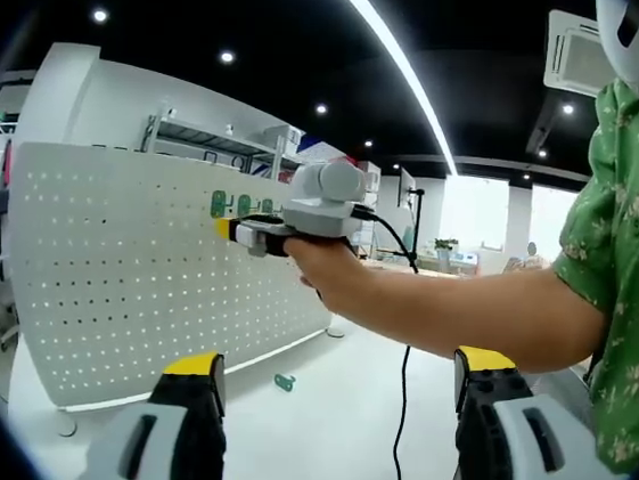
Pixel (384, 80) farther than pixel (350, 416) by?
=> 224.0 centimeters
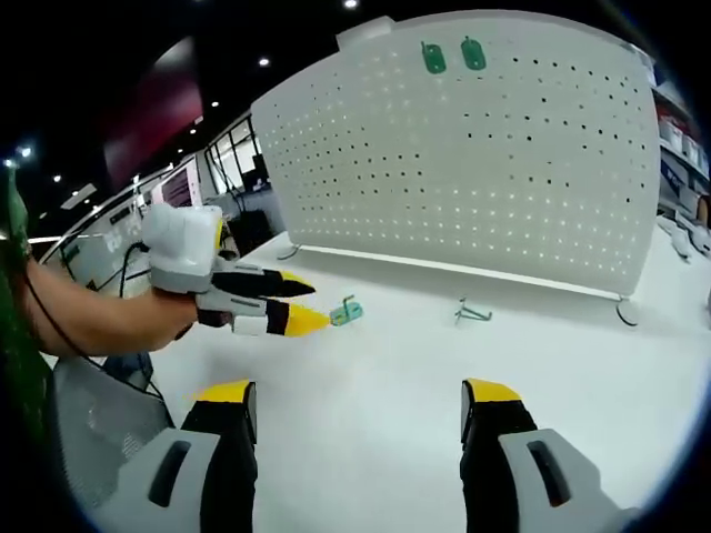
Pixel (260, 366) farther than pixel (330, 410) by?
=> 6.3 centimeters
